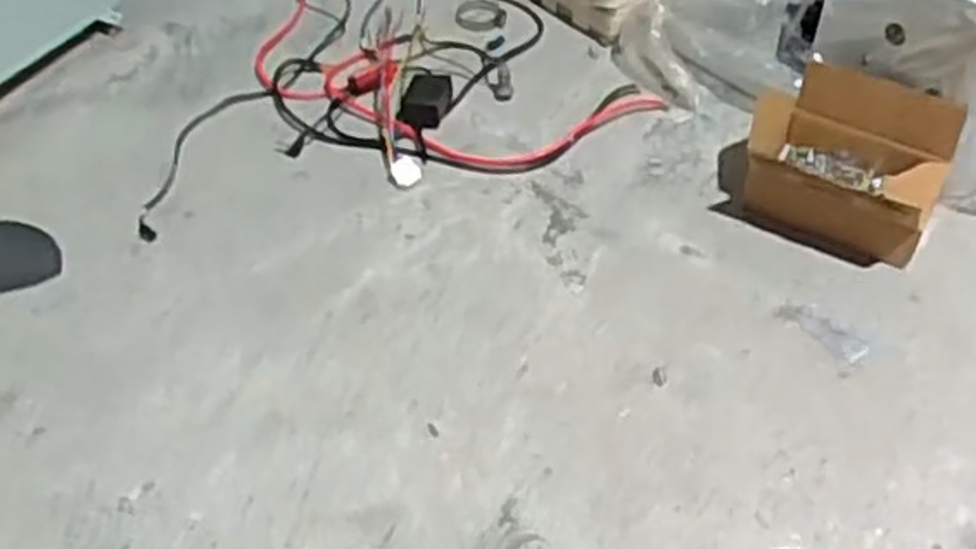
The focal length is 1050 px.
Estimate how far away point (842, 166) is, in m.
0.926
